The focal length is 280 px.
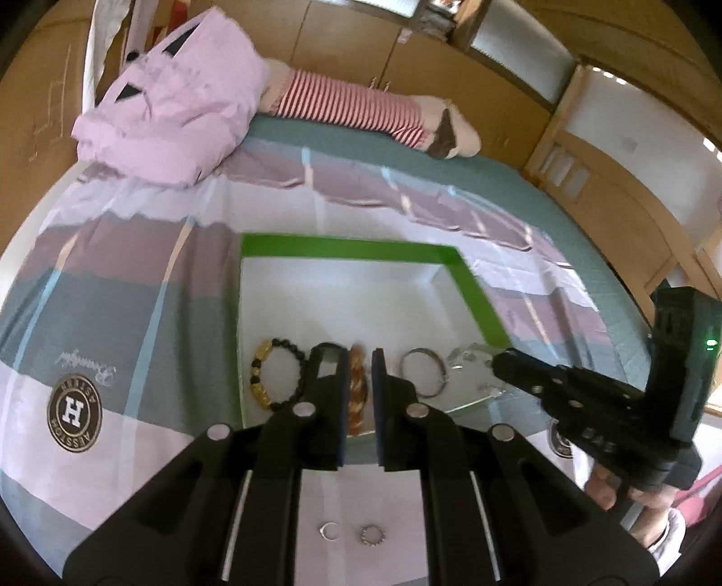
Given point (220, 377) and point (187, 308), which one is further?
point (187, 308)

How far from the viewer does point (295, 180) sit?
490 mm

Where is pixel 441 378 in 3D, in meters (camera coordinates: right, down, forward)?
(0.095, 0.107, 0.305)

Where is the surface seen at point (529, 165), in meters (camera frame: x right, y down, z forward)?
(1.038, -0.753, 1.370)

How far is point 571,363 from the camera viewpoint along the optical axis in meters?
0.396

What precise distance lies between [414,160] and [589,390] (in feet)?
2.718

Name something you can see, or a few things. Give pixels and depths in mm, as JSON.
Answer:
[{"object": "bedspread", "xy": [136, 316], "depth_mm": 229}]

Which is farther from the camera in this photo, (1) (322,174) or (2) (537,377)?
(1) (322,174)

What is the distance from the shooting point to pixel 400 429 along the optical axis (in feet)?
0.250

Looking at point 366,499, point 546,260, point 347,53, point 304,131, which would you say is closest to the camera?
point 366,499

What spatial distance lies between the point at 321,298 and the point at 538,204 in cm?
119.5

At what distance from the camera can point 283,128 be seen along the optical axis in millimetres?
685

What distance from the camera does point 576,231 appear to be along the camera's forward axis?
3.485ft

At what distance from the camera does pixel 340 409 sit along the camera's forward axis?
0.086 m

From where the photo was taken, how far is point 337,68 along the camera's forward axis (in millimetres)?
858

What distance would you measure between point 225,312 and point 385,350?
182 mm

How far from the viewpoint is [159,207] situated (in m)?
0.339

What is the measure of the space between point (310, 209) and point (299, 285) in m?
0.165
